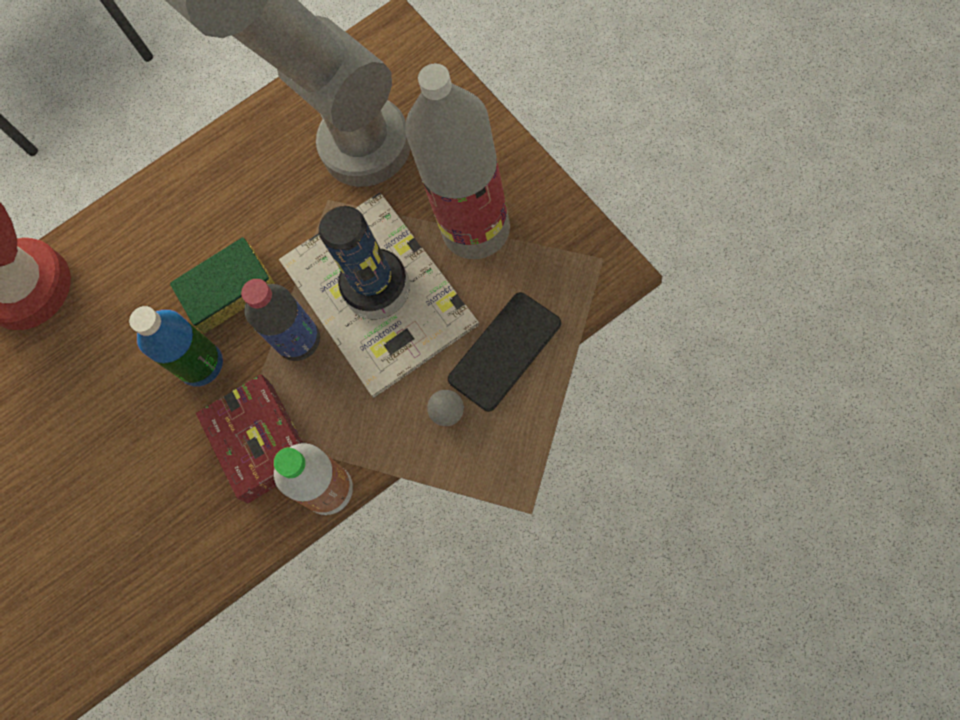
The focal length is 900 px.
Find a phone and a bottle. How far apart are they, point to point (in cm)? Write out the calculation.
Phone: pixel (504, 351), depth: about 108.6 cm
Bottle: pixel (312, 479), depth: about 95.4 cm
Gap across the image: about 24.8 cm
Depth gap = 108.6 - 95.4 = 13.2 cm
Total distance = sqrt(gap across the image^2 + depth gap^2) = sqrt(24.8^2 + 13.2^2) = 28.1 cm
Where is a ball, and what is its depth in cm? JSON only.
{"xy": [445, 408], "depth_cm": 103.7}
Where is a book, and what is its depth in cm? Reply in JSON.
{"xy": [395, 333], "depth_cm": 111.1}
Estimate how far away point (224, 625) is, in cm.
183.7
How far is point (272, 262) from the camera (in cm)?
117.9
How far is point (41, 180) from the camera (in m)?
2.264
